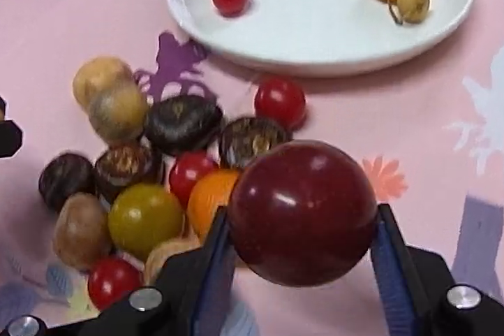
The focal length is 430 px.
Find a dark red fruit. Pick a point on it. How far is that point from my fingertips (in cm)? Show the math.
Where the fingertips would meet: pixel (310, 227), depth ≈ 12.9 cm
Dark red fruit: pixel (302, 212), depth ≈ 9.5 cm
Forward = object depth - fingertip depth = 9.5 - 12.9 = -3.4 cm
Right of the fingertips ≈ -0.2 cm
Down from the fingertips ≈ -1.3 cm
Straight-line distance = sqrt(forward^2 + right^2 + down^2) = sqrt((-3.4)^2 + (-0.2)^2 + (-1.3)^2) = 3.6 cm
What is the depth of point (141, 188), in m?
0.21
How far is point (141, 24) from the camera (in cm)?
35.1
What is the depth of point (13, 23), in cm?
37.7
